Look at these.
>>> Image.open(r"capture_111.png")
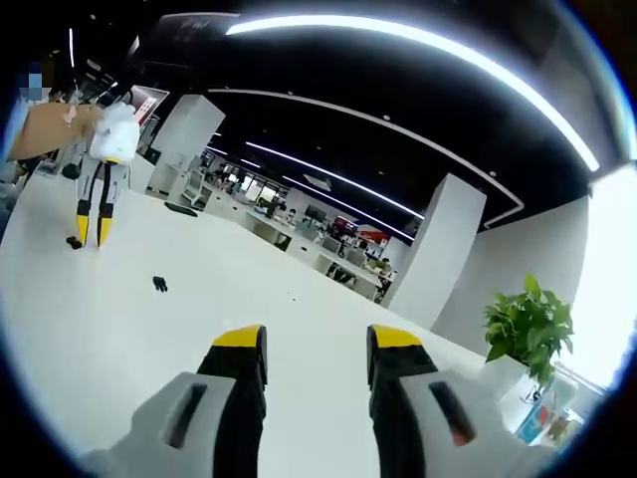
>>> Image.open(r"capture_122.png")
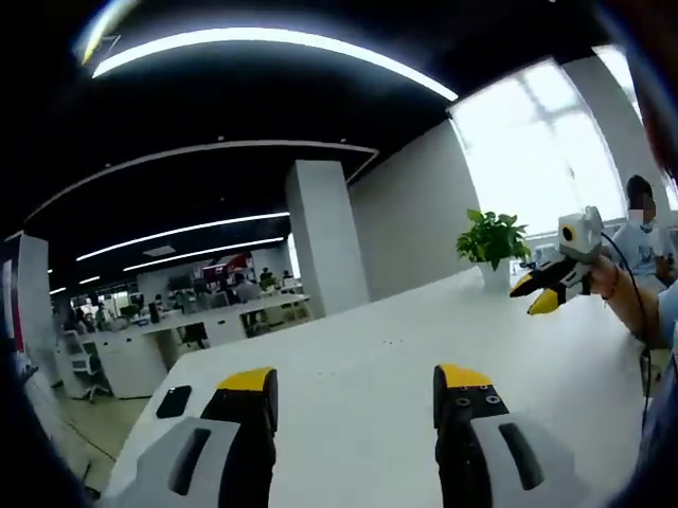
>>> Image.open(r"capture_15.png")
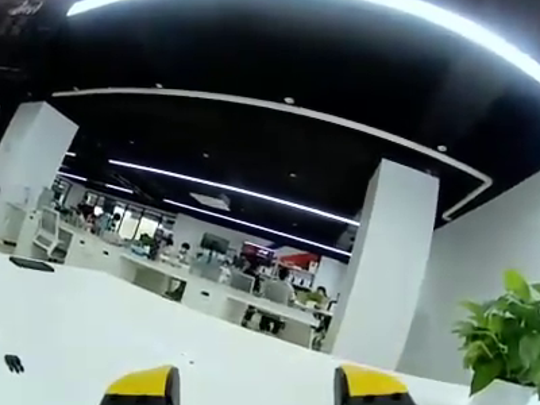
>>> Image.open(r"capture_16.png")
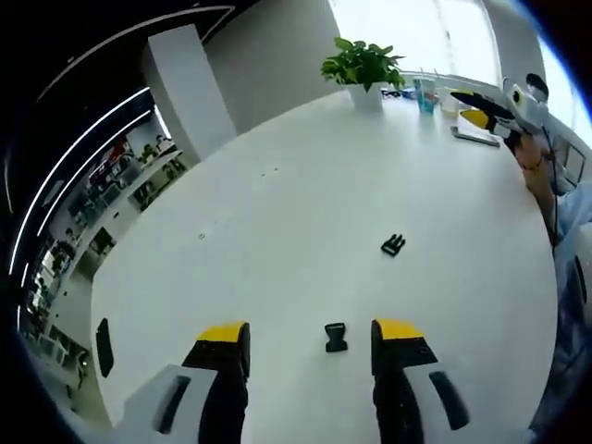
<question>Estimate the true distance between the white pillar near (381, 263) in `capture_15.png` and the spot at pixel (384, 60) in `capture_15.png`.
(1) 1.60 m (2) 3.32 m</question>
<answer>1</answer>
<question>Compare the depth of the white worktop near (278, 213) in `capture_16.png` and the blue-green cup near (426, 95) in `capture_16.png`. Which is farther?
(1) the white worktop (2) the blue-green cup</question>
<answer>2</answer>
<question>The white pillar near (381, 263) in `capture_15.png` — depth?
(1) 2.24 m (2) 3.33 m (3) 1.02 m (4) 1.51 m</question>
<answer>1</answer>
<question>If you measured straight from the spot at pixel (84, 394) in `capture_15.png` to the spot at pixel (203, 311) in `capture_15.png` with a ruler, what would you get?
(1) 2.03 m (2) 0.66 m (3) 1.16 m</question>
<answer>1</answer>
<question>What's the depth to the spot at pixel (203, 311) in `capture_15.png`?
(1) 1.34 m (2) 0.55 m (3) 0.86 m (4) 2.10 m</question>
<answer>4</answer>
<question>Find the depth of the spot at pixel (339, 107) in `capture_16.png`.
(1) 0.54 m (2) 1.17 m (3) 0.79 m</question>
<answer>3</answer>
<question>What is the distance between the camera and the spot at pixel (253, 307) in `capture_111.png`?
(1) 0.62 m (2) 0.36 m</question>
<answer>2</answer>
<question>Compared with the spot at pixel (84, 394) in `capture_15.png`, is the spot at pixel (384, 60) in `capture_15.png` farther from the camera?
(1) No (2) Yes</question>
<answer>2</answer>
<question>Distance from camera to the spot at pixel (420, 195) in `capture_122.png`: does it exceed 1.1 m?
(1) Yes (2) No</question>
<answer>1</answer>
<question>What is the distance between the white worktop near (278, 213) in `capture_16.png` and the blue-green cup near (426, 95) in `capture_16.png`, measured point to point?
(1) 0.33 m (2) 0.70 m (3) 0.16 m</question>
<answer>2</answer>
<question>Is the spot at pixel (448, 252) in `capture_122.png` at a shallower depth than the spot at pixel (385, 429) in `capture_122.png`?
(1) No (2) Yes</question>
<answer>1</answer>
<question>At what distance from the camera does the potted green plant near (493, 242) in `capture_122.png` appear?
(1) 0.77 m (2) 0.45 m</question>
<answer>1</answer>
